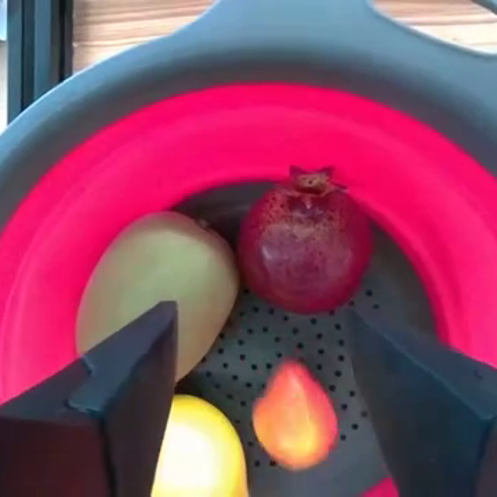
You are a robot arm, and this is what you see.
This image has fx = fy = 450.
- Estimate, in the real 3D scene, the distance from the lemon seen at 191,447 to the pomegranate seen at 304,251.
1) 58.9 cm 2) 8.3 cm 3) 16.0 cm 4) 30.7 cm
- 2)
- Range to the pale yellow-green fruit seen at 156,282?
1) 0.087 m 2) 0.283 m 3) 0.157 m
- 3)
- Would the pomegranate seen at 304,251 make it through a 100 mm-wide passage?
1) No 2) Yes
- 2)
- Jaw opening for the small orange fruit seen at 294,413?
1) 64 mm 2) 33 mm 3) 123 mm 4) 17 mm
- 2)
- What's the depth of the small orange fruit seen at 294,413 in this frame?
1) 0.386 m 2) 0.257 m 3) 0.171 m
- 3)
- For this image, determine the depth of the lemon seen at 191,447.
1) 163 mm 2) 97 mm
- 1)
